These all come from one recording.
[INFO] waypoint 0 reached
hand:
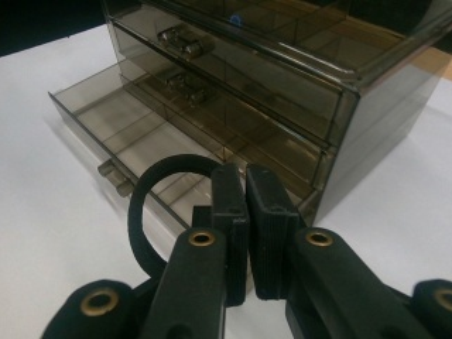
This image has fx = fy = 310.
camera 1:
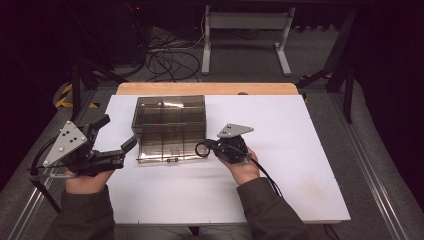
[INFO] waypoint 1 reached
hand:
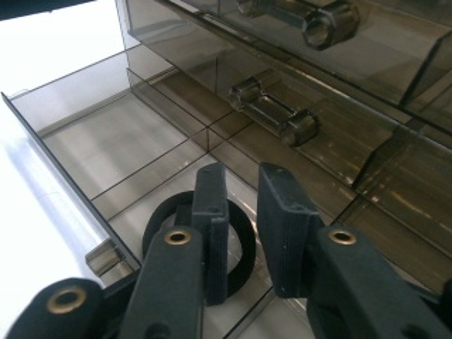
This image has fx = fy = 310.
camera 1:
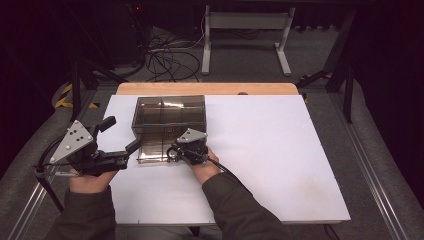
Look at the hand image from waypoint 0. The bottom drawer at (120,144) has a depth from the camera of 25.0 cm.
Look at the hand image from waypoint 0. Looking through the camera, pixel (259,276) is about 7.4 cm away.
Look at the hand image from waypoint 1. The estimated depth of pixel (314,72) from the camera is 9.3 cm.
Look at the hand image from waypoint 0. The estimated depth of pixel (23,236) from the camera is 19.4 cm.
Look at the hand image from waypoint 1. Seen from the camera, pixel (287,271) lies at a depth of 6.4 cm.
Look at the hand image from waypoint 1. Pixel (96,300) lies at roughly 4.2 cm from the camera.
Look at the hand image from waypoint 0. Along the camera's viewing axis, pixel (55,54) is 35.7 cm out.
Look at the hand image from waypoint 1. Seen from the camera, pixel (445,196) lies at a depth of 8.5 cm.
